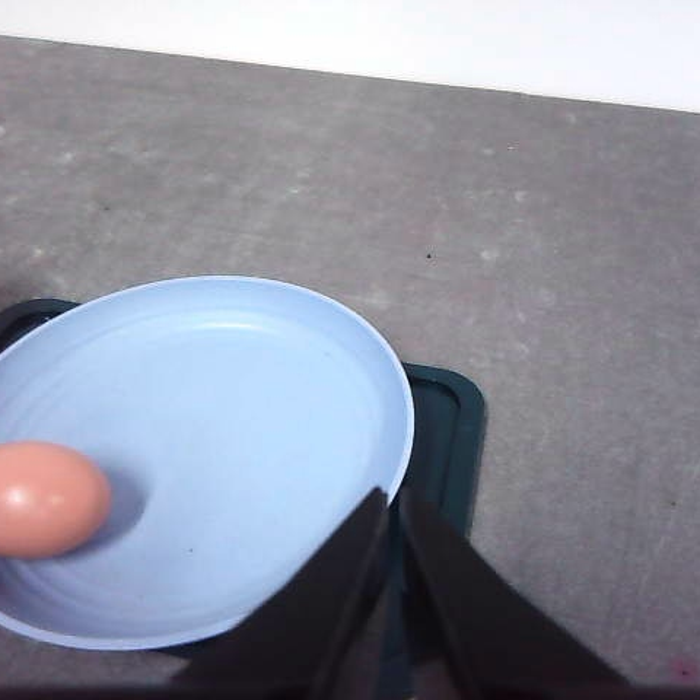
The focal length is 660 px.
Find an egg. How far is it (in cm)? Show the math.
Pixel: (26, 499)
Edge pixels: (28, 442), (28, 557)
Span in the image = 557 - 442 = 115 px
True span: about 4.3 cm
Distance from the camera = focal length * true span / span in the image = 660 * 4.3 / 115 = 24.7 cm
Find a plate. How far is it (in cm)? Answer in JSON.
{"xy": [241, 407], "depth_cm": 31.6}
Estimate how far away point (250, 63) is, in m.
0.659
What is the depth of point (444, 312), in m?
0.390
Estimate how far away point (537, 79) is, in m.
0.621
